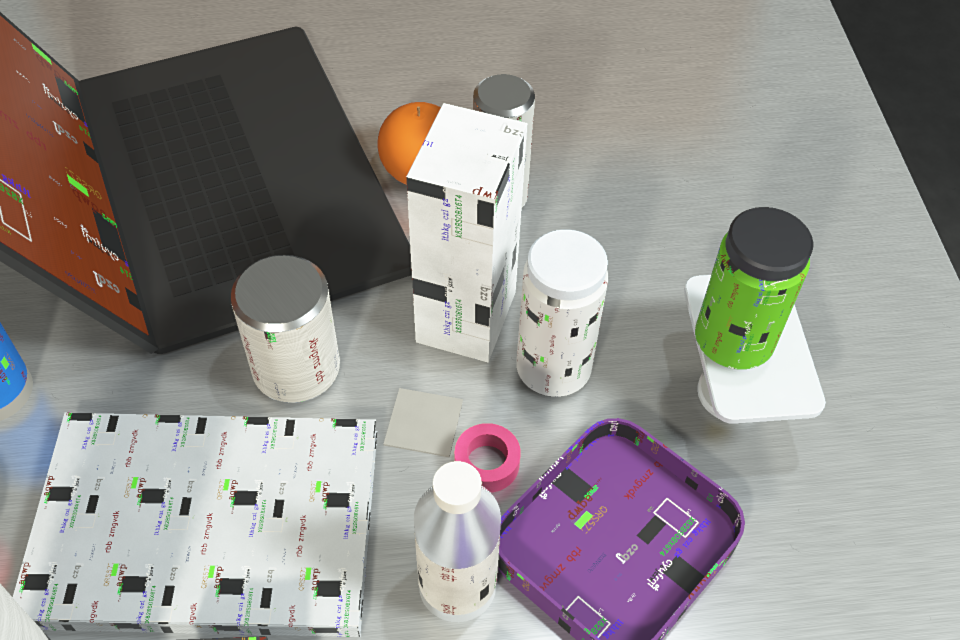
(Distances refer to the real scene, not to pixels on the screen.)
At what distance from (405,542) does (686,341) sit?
0.302m

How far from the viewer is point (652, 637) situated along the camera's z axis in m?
0.777

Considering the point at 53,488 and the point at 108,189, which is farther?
the point at 108,189

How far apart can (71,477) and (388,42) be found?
0.576 meters

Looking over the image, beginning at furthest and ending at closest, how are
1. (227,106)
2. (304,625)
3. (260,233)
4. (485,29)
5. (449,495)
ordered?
(485,29), (227,106), (260,233), (304,625), (449,495)

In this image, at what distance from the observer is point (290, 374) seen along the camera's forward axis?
85.2 cm

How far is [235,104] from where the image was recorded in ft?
3.545

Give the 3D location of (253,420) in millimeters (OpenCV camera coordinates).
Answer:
(-181, 80, 859)

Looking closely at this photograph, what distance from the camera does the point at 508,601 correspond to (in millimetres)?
795

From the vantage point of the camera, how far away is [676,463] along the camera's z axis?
2.762ft

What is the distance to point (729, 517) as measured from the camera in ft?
2.728

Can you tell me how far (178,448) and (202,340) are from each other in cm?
11.5

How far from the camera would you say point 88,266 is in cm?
87.2

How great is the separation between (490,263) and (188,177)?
366mm

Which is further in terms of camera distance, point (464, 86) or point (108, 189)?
point (464, 86)

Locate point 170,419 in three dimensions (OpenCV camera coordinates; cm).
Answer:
(-24.7, 7.9, 85.8)

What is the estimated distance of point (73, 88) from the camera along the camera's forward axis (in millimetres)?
1071
